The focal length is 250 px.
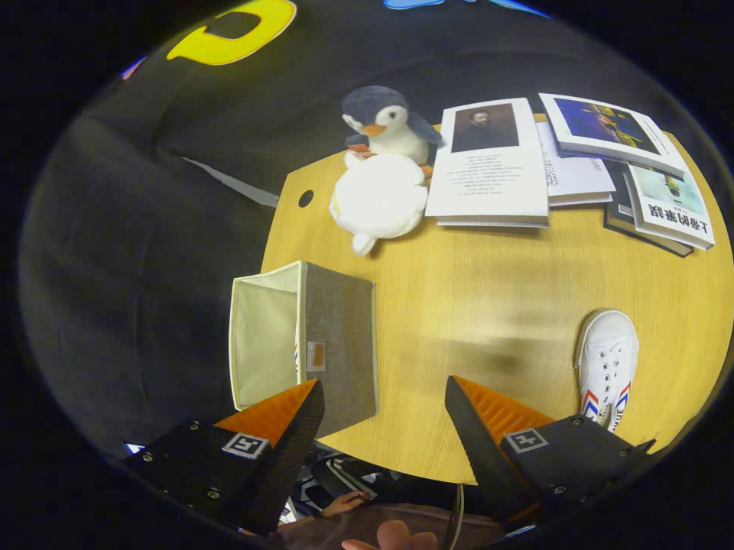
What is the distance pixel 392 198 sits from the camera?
0.282ft

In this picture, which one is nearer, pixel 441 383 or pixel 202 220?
pixel 441 383

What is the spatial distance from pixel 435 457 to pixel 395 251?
10.6cm

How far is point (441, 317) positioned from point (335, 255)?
70mm

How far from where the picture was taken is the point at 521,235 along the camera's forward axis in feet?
0.258

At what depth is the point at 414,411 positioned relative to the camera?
0.086m

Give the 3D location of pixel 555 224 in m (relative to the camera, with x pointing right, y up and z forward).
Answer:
(0.069, 0.023, 0.072)

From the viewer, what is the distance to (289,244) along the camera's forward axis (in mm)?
165

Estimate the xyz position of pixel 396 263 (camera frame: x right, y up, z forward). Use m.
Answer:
(0.012, 0.006, 0.107)

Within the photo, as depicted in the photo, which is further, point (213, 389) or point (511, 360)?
point (213, 389)

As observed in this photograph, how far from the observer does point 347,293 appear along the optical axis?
9.3 centimetres

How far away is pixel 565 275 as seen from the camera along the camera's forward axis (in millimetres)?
67

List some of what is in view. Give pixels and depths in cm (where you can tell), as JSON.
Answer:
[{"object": "storage box", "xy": [303, 340], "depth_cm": 7.1}, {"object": "plush penguin", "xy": [380, 172], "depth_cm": 8.6}, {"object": "white shoe", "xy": [607, 365]}, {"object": "round wooden bench", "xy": [498, 305], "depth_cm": 7.8}]

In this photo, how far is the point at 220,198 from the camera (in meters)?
0.225

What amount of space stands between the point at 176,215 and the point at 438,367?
0.844 ft

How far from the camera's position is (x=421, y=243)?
101mm

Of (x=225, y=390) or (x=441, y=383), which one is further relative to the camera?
(x=225, y=390)

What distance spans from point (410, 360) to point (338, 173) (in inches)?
5.36
